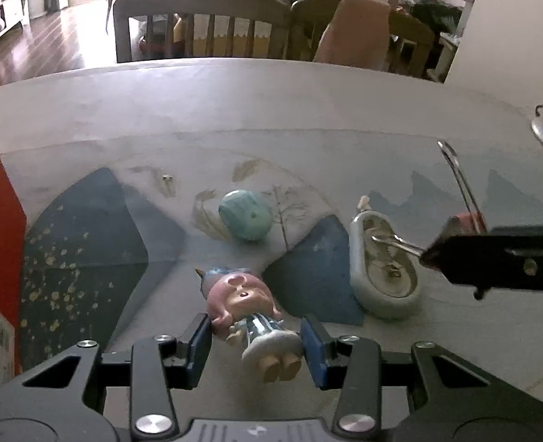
The range from the camera to point <245, 267> is 22.2 cm.
Point <245, 267> and point <1, 18> sit about 405.7 cm from each other.
The distance from point <537, 204> to point <295, 154> is 31.1 cm.
The range from the camera to point <537, 204> is 33.6 cm.
In this image, the depth of point <153, 129> is roughly 31.2 cm.
